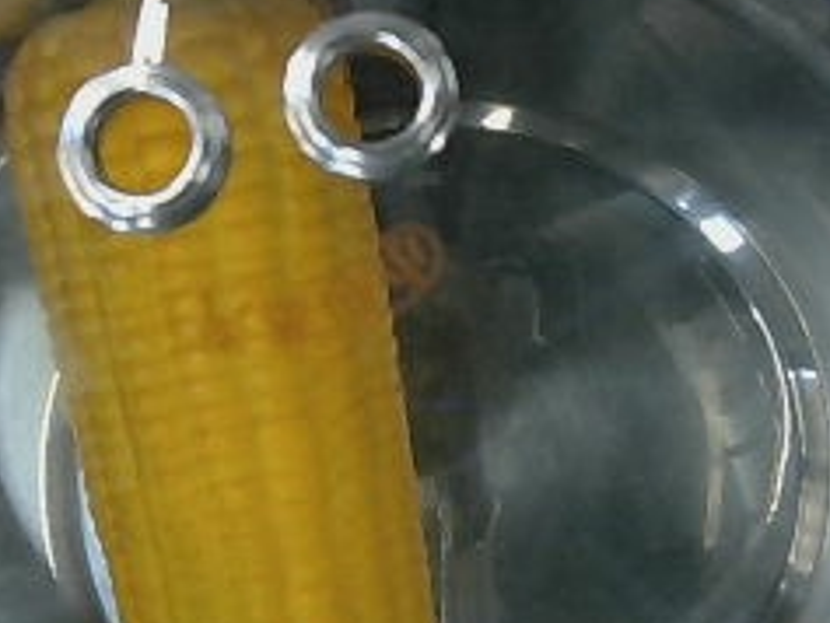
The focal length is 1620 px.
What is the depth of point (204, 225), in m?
0.211
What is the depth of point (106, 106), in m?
0.205
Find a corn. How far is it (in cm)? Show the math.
Location: (229, 344)
Opposite edges: (70, 419), (394, 343)
Apparent size = √((394 − 70)² + (419 − 343)²) = 333 px
Real size ≈ 4.7 cm
Depth = focal length × real size ÷ apparent size = 1620 × 4.7 ÷ 333 = 22.9 cm
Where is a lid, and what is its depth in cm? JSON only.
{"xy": [460, 145], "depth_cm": 24.8}
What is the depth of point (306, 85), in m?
0.211
